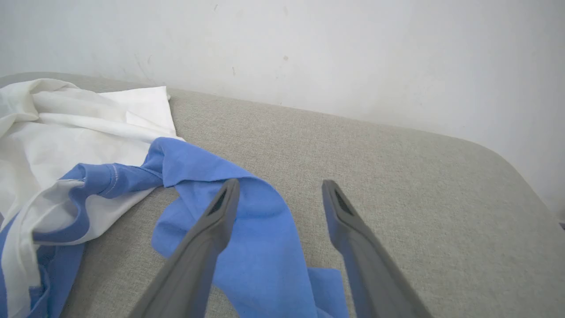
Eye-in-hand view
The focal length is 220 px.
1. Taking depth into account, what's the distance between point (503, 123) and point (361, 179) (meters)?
around 0.467 meters
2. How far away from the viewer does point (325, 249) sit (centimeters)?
around 19.6 centimeters
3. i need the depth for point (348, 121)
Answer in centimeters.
around 39.6 centimeters
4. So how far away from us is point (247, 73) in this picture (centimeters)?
around 52.6 centimeters
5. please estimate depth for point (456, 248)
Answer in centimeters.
around 21.0 centimeters
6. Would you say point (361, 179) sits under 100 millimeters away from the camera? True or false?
false
